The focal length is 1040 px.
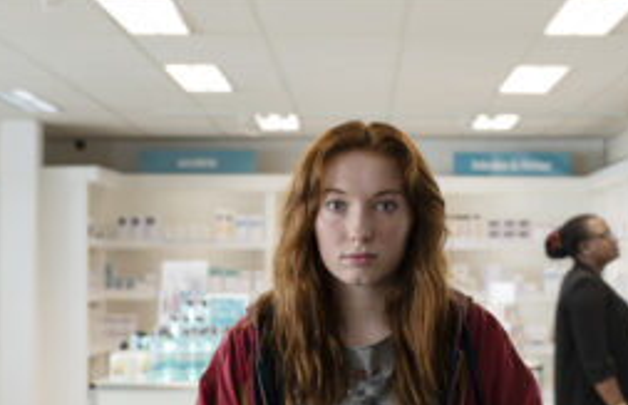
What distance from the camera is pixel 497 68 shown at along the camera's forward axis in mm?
6482

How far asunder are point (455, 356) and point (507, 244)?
310 inches

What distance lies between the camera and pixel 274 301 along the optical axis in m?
1.62

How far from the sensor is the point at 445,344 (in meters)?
1.57

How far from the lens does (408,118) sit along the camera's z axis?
8.83 metres

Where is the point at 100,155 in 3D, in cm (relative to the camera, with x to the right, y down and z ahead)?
(-214, -47, 1058)

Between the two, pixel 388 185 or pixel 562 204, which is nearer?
pixel 388 185

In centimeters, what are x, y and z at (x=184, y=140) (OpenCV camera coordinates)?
(-129, -62, 1056)

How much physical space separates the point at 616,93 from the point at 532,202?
275 centimetres

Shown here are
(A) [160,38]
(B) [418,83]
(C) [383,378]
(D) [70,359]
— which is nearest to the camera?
(C) [383,378]

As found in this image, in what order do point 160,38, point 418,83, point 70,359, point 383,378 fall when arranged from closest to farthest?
1. point 383,378
2. point 160,38
3. point 418,83
4. point 70,359

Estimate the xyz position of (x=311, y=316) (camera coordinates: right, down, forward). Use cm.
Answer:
(0, 17, 156)

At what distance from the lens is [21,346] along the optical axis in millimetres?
8868

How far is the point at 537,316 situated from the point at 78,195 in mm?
4374

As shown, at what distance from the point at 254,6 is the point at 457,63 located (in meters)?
1.77

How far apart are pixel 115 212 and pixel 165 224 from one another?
19.6 inches

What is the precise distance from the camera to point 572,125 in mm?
9119

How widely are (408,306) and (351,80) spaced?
18.1 feet

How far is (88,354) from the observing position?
909cm

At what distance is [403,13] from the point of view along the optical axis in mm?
5110

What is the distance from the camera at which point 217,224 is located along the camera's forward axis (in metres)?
9.41

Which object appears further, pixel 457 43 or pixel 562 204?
pixel 562 204

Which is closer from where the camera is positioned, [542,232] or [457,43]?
[457,43]
